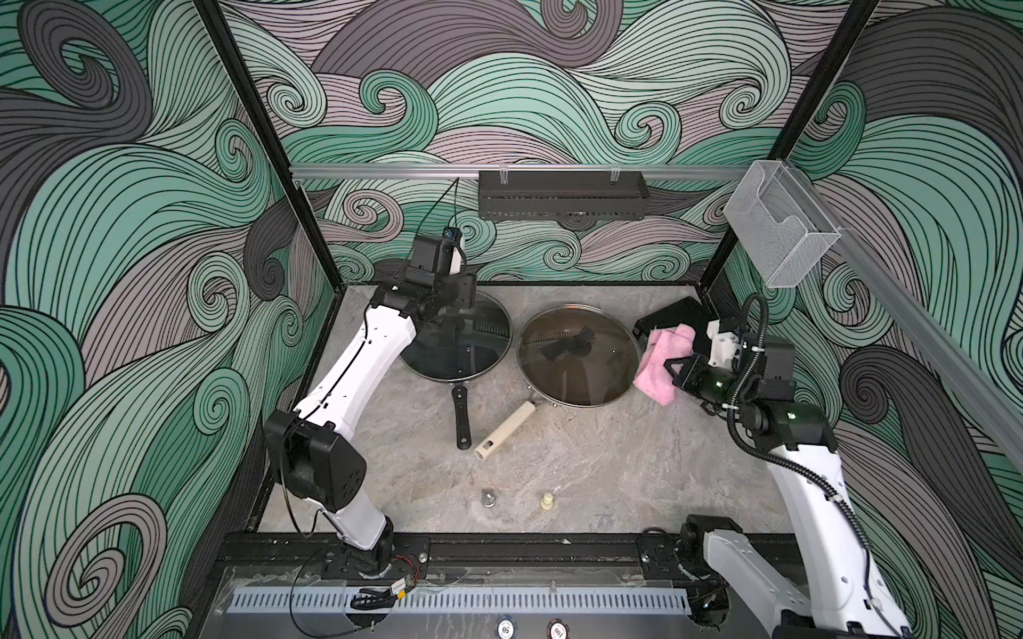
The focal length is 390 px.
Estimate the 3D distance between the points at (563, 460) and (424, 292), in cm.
54.1
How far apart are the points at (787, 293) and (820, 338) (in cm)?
14.2
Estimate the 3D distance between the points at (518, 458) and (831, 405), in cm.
67.0
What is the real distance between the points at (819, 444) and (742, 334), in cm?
16.2
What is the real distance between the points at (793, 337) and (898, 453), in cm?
30.5
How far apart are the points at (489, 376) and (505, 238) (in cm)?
41.7
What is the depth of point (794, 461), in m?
0.453
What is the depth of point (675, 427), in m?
0.928
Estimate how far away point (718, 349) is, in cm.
65.8
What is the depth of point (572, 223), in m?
1.124
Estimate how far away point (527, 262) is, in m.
1.225
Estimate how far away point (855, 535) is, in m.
0.407
